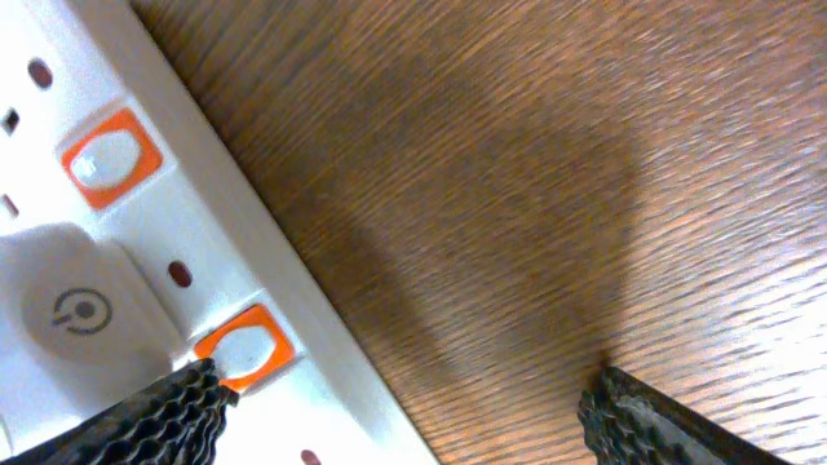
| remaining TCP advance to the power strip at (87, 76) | 2.8 cm |
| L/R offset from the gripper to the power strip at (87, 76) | left 7.3 cm |
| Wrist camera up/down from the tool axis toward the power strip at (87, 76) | up |
